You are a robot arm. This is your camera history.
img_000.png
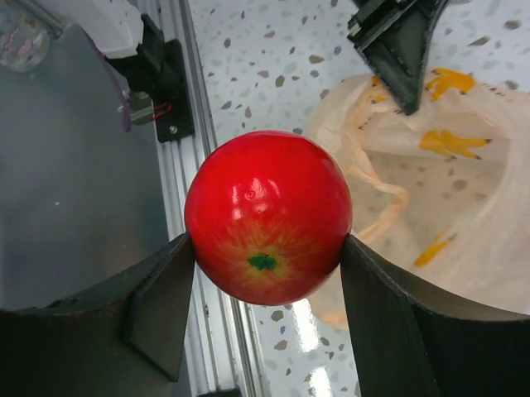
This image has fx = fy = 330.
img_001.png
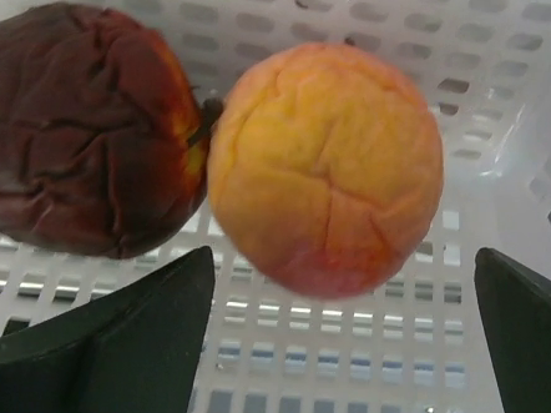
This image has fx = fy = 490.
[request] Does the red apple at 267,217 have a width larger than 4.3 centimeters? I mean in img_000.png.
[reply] Yes
